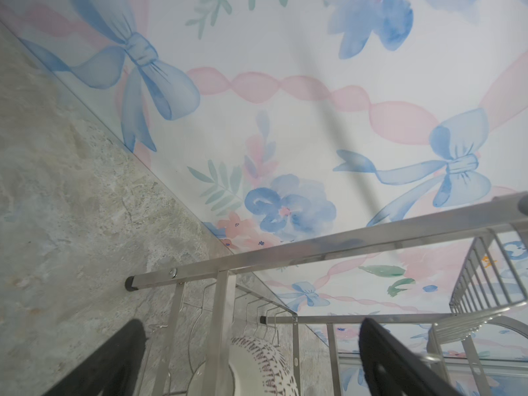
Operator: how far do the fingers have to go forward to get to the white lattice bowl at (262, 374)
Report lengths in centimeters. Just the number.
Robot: 4.7
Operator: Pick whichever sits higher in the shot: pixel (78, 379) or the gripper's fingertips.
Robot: the gripper's fingertips
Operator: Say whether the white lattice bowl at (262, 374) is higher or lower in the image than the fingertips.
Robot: lower
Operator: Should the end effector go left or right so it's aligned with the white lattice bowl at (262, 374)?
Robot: right
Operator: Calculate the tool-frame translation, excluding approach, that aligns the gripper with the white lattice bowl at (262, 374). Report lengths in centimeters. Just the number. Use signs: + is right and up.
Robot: [1.0, -12.1]
